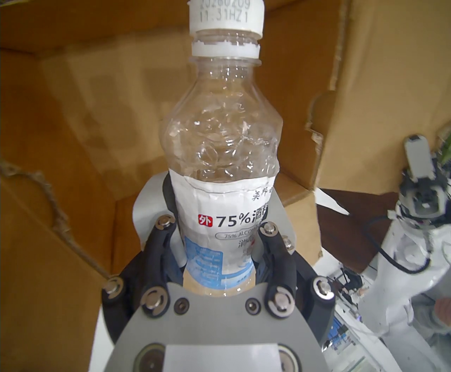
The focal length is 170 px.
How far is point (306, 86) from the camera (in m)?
0.201
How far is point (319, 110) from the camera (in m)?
0.199
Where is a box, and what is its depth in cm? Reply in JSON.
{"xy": [70, 106], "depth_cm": 19.6}
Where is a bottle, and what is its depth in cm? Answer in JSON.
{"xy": [222, 169], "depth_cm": 7.7}
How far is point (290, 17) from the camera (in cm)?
18.6
